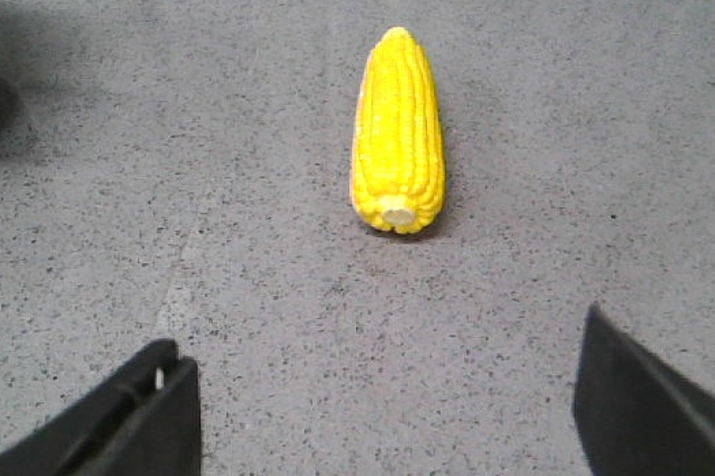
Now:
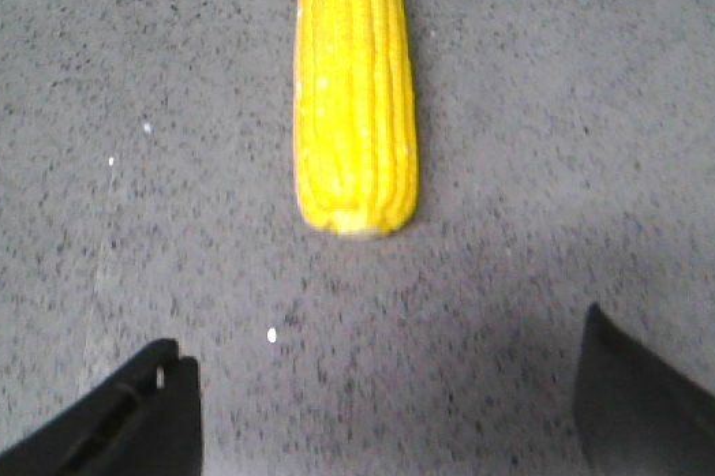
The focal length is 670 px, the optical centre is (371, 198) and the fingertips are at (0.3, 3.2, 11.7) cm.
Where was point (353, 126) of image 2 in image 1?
[399, 139]
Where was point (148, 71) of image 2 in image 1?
[243, 135]
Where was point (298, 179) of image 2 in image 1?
[353, 179]
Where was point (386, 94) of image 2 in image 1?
[423, 128]
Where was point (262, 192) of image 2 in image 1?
[320, 209]
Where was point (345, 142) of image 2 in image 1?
[393, 147]
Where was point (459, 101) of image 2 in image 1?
[473, 168]
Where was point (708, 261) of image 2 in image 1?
[677, 278]
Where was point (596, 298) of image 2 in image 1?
[588, 297]
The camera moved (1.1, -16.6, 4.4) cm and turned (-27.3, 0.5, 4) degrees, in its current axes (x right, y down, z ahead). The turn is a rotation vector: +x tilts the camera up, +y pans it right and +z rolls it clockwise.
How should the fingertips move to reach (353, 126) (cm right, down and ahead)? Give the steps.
Same point in image 1: (399, 139)
Lens distortion: small
With the camera's turn undone = (399, 139) rotated by (27.3, -0.5, -4) degrees = (380, -228)
Disparity in y = -228 − 126 = -354 px
Pixels from centre = -228 − 198 = -426 px
Depth = (focal length × move down − pixels from centre × move ahead) ÷ disparity = (670 × (-16.6) − (-426) × 4.4) ÷ (-354) = (-11122 − (-1874.4)) ÷ (-354) = -9247.6 ÷ (-354) = 26.1 cm
Right of the camera = (x − centre x) × depth ÷ focal length = (353 − 371) × 26.1 ÷ 670 = -0.7 cm
Down from the camera = (y − centre y) × depth ÷ focal length = (126 − 198) × 26.1 ÷ 670 = -2.8 cm
Offset = (right, down, depth) − fingertips = (-0.7, -2.8, 26.1) − (0.3, 3.2, 11.7) = (-1.0, -6.0, 14.4) cm
Between the fingers? no
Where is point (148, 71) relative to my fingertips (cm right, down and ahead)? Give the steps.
Same point in image 1: (243, 135)
Lens distortion: small
With the camera's turn undone = (243, 135) rotated by (27.3, -0.5, -4) degrees = (196, -220)
Disparity in y = -220 − 71 = -291 px
Pixels from centre = -220 − 198 = -418 px
Depth = (focal length × move down − pixels from centre × move ahead) ÷ disparity = (670 × (-16.6) − (-418) × 4.4) ÷ (-291) = (-11122 − (-1839.2)) ÷ (-291) = -9282.8 ÷ (-291) = 31.9 cm
Right of the camera = (x − centre x) × depth ÷ focal length = (148 − 371) × 31.9 ÷ 670 = -10.6 cm
Down from the camera = (y − centre y) × depth ÷ focal length = (71 − 198) × 31.9 ÷ 670 = -6.0 cm
Offset = (right, down, depth) − fingertips = (-10.6, -6.0, 31.9) − (0.3, 3.2, 11.7) = (-10.9, -9.2, 20.2) cm
Between the fingers? no
